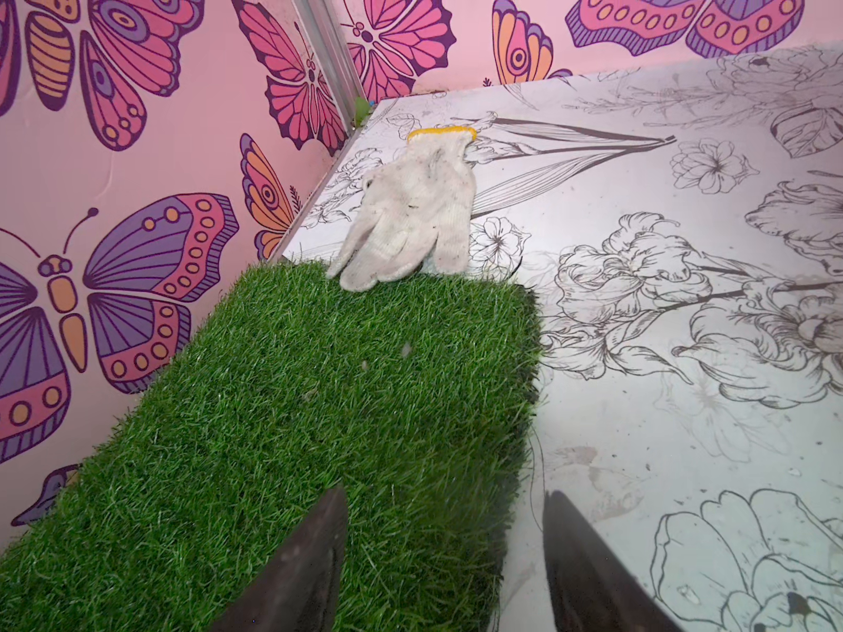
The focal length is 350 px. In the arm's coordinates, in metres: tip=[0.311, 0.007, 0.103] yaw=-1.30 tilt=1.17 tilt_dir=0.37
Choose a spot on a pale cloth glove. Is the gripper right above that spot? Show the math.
Pale cloth glove: at (414, 211)
Where the gripper would land: (487, 556)
Offset right in the image ~ -0.048 m
Offset up in the image ~ 0.250 m
Image right, in the arm's axes = (cos(yaw), sin(yaw)) = (cos(-1.30), sin(-1.30)) = (0.267, -0.964)
Image up, in the arm's axes = (-sin(yaw), cos(yaw)) = (0.964, 0.267)
Move = offset right * image right + offset up * image up = -0.048 * (0.267, -0.964) + 0.250 * (0.964, 0.267) = (0.228, 0.113) m
Goal = tip + move = (0.311, 0.007) + (0.228, 0.113) = (0.539, 0.120) m
Length of the move = sqrt(0.228**2 + 0.113**2) = 0.254 m
Lined up (within 0.02 m)? 0.254 >= 0.02, so no
